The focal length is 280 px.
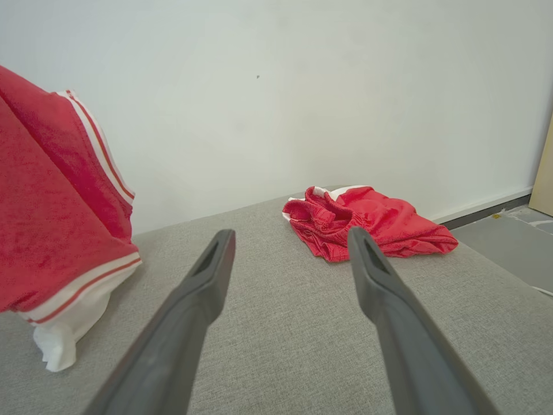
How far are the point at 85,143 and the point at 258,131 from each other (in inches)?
15.81

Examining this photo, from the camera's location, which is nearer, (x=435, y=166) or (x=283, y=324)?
(x=283, y=324)

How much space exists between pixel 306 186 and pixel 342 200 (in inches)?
12.59

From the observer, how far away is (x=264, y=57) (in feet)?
1.90

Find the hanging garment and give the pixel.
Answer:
(19, 219)

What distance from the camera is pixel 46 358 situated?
22.9 centimetres

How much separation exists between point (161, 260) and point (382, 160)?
22.34 inches

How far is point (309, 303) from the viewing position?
10.13 inches

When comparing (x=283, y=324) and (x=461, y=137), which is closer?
(x=283, y=324)

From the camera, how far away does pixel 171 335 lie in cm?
6.6

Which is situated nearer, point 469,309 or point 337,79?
point 469,309

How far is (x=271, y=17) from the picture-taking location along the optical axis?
557 mm

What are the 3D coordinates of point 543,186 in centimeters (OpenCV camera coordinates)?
(82.6, -6.9, 78.6)

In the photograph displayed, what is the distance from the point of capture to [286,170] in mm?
660

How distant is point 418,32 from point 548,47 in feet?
1.35

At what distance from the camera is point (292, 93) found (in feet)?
2.00

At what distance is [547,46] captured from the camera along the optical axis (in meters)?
0.68

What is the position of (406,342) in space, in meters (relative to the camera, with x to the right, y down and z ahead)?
(0.031, 0.033, 0.063)
